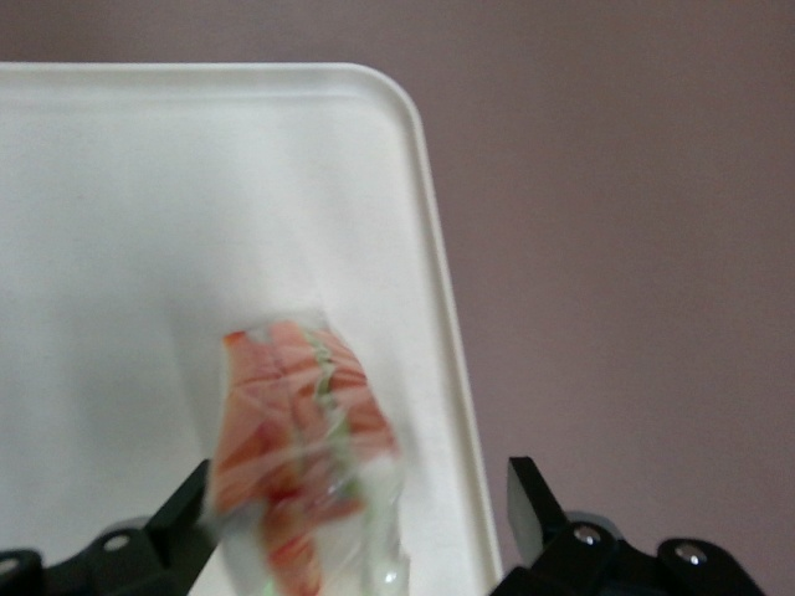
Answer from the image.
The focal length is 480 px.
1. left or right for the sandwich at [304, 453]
left
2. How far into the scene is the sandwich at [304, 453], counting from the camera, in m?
0.136
